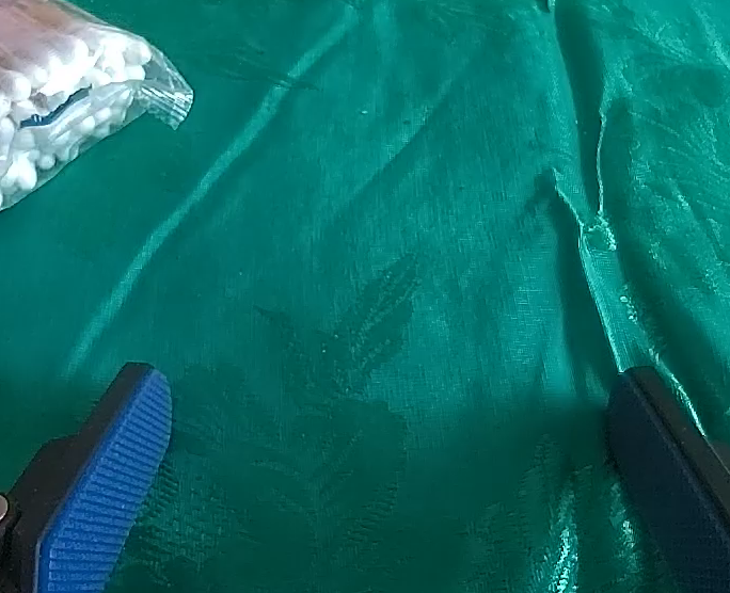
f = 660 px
The distance from the camera to pixel (x=155, y=78) is 14 centimetres.
The image puts pixel (x=286, y=32) at a depth of 17 centimetres.
The distance from the camera to pixel (x=61, y=3) is 15 centimetres.
The distance of pixel (x=133, y=135) from pixel (x=344, y=398) is about 8 centimetres.
Relative to pixel (x=344, y=398), pixel (x=133, y=135) is further back by 3 centimetres.
Along the camera's viewing axis, pixel (x=238, y=462) is 11 centimetres out.
